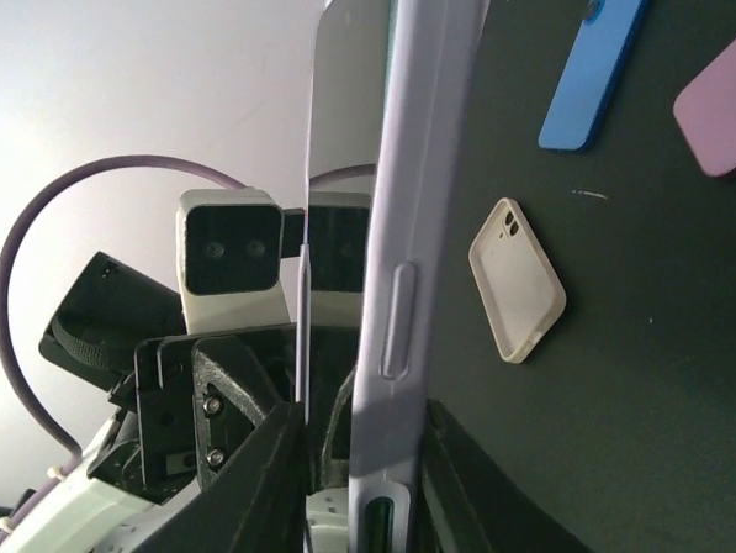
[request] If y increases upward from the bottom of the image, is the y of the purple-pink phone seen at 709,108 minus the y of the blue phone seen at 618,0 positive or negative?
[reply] negative
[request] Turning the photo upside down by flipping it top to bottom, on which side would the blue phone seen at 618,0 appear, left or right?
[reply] right
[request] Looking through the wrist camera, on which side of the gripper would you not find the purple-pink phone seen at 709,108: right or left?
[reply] left
